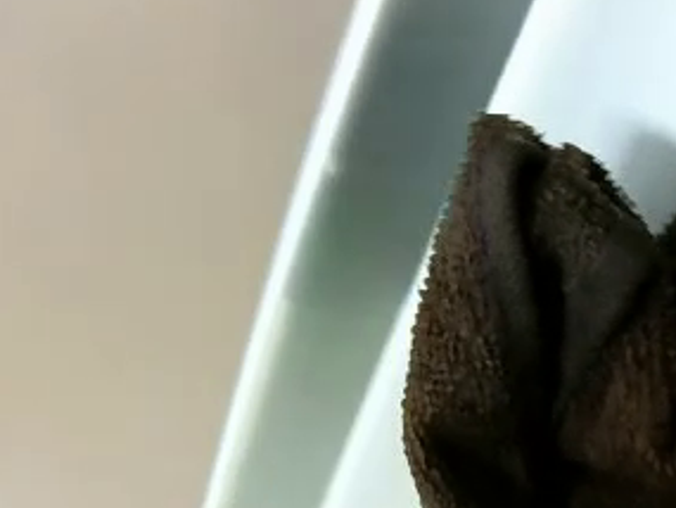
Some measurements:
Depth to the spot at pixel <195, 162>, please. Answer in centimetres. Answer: Approx. 23.7cm
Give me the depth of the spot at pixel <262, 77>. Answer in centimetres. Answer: Approx. 21.1cm
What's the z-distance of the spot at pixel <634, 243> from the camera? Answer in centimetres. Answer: Approx. 10.6cm
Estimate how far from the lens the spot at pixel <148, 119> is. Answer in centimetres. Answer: Approx. 25.4cm
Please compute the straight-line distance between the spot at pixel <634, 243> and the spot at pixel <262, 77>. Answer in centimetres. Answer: Approx. 12.7cm
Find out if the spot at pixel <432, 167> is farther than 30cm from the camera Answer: No
